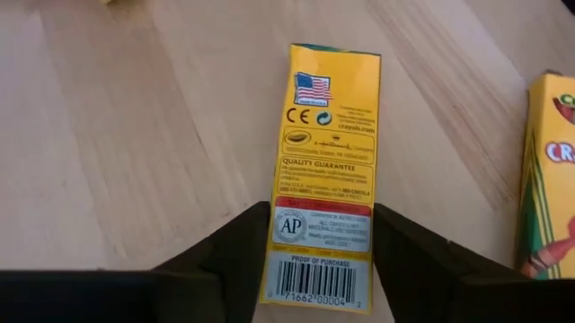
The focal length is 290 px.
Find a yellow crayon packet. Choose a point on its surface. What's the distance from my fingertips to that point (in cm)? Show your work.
Where the fingertips would meet: at (317, 215), depth ≈ 11.0 cm
Yellow crayon packet: at (327, 135), depth ≈ 10.7 cm
Forward = object depth − fingertip depth = 10.7 − 11.0 = -0.3 cm
Right of the fingertips ≈ 0.3 cm
Down from the fingertips ≈ -3.0 cm
Total distance = √(forward² + right² + down²) = √((-0.3)² + 0.3² + (-3.0)²) = 3.0 cm
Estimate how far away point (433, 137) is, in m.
0.121
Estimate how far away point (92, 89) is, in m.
0.124
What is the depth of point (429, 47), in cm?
13.2
